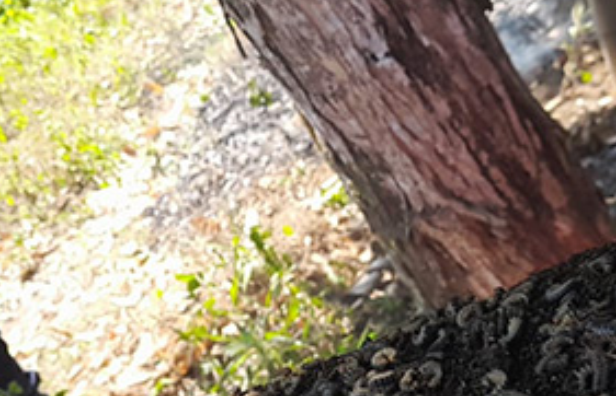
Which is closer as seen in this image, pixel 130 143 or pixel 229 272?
pixel 229 272

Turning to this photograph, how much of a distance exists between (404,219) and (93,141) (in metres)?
3.58

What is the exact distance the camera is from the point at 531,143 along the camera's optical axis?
286 centimetres

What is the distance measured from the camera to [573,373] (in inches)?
52.1

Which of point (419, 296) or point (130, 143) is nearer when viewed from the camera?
point (419, 296)

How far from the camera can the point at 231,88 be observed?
584cm

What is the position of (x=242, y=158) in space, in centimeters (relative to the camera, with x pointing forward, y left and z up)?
(514, 35, 21)

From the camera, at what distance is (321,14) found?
2.54 metres

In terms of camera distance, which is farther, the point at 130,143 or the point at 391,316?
the point at 130,143

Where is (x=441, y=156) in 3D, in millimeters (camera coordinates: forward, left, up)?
(2744, -354, 111)

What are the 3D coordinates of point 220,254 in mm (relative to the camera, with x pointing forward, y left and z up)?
(4318, 395, -256)

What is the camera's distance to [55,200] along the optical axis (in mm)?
6019

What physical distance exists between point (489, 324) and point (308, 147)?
11.2ft

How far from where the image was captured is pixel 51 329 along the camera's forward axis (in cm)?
491

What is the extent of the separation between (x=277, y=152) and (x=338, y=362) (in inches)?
135

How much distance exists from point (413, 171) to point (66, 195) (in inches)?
146

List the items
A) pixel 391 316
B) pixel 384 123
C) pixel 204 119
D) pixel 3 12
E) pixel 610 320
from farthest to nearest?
pixel 3 12, pixel 204 119, pixel 391 316, pixel 384 123, pixel 610 320

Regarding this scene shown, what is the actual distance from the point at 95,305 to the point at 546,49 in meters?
2.56

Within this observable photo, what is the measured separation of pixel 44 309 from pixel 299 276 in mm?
1742

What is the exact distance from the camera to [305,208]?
451cm

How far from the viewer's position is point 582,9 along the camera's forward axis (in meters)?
4.89

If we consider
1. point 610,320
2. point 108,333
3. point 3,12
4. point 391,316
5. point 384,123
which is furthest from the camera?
point 3,12

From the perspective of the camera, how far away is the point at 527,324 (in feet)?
4.83
